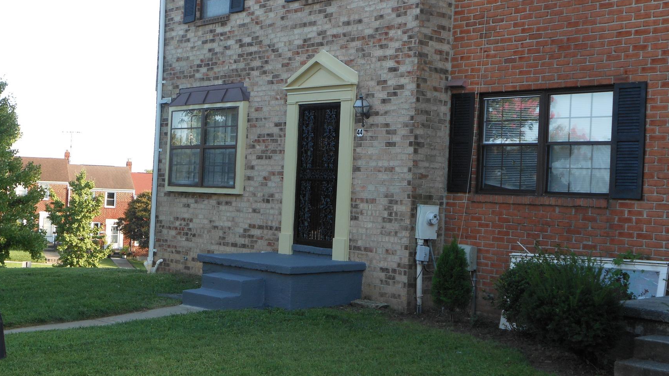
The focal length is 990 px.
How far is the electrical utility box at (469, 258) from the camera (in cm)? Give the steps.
Opposite edges: (464, 244), (475, 270)
Actual size ≈ 35.4 cm
Size in pixels = √((475 - 464)² + (270 - 244)²) = 28 px
Depth = focal length × actual size / size in pixels = 990 × 35.4 / 28 = 1251.6 cm
